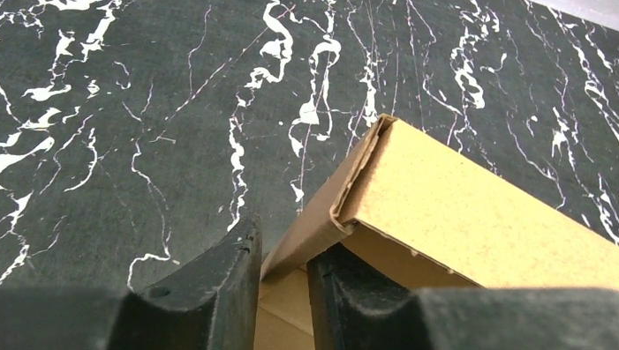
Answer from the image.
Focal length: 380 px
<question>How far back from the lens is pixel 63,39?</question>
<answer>approximately 22.8 centimeters</answer>
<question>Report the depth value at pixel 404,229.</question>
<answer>approximately 8.3 centimeters</answer>
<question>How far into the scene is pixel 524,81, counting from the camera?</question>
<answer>approximately 36.5 centimeters</answer>
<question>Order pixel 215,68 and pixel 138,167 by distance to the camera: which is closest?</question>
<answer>pixel 138,167</answer>
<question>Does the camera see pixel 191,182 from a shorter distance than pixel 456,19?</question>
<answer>yes</answer>
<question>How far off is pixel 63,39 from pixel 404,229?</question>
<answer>approximately 24.5 centimeters</answer>
